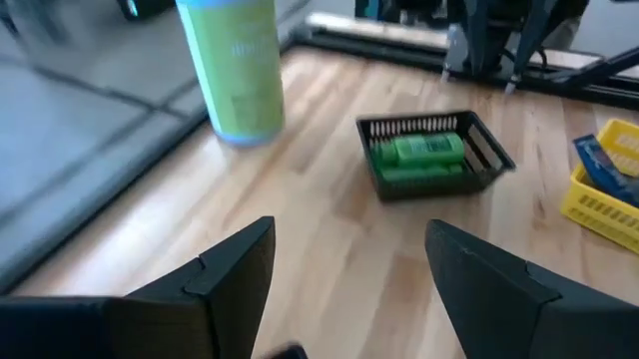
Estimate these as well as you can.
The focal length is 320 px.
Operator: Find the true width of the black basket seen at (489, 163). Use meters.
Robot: The black basket seen at (489, 163): about 0.153 m.
